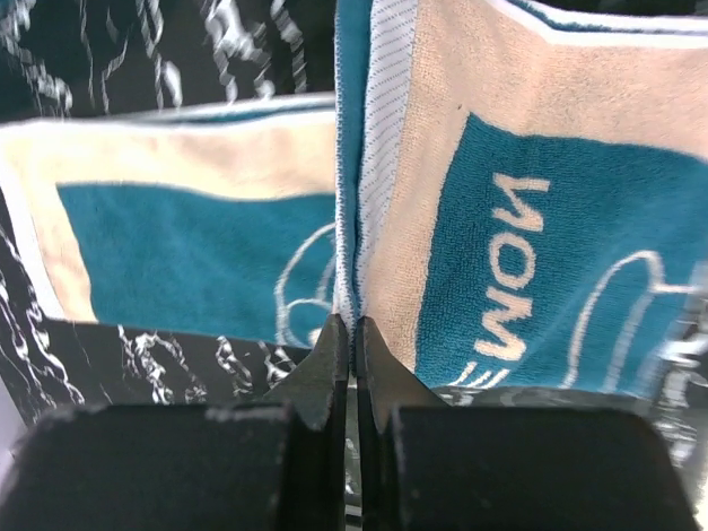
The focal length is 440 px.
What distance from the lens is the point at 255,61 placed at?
0.901 feet

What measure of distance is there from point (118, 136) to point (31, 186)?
0.381 ft

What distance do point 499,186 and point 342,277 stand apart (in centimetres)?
12.0

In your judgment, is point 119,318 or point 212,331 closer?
point 212,331

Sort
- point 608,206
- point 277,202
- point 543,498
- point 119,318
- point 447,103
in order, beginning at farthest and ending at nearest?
1. point 119,318
2. point 277,202
3. point 608,206
4. point 447,103
5. point 543,498

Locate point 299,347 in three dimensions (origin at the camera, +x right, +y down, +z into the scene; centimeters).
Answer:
(-4.3, 6.5, 35.3)

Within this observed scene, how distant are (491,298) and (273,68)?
7.50 inches

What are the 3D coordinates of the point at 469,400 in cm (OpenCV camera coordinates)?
(8.5, 9.9, 32.3)

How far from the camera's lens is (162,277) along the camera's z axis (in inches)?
14.02

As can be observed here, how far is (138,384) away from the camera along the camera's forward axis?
0.440 meters

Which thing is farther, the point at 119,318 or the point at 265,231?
the point at 119,318

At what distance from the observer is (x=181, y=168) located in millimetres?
306

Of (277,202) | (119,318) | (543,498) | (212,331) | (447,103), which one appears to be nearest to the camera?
(543,498)

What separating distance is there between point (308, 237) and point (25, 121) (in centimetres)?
25.6

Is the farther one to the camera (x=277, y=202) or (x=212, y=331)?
(x=212, y=331)

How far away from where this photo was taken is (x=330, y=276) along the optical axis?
0.993 feet

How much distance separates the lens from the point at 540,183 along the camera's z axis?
0.743 feet

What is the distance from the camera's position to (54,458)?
0.104ft

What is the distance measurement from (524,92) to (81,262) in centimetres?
36.5

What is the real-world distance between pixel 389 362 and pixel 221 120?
242mm

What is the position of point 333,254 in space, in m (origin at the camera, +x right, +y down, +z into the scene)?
(-0.014, -0.007, 0.298)

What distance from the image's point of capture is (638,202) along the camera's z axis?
22.0 centimetres

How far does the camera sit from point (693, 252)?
227 mm
